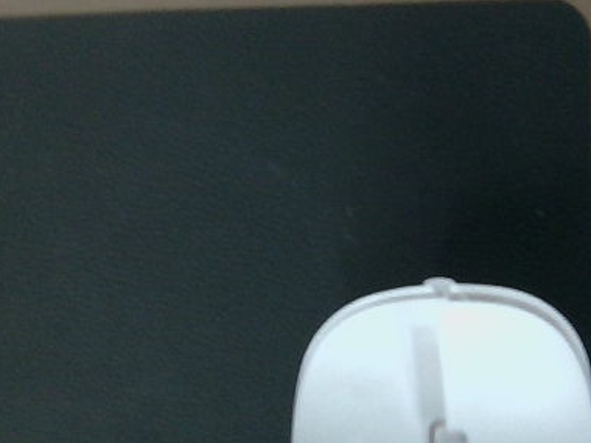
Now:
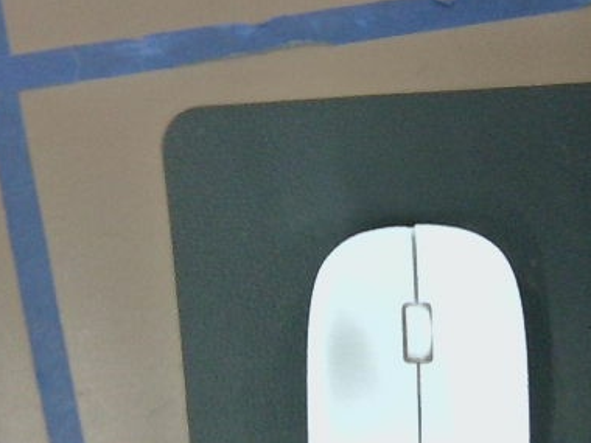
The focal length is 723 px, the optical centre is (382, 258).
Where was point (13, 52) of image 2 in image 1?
out of view
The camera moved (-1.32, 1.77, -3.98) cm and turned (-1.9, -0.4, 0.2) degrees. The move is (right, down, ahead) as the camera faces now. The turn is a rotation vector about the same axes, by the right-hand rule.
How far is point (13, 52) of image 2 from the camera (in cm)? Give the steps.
In image 1: out of view, so can't triangulate
Estimated depth ≈ 20.9 cm
